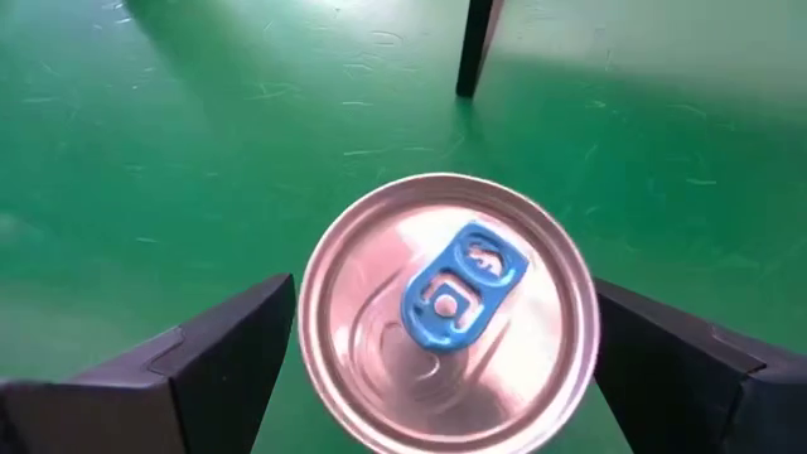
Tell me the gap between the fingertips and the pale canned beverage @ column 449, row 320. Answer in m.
About 0.027 m.
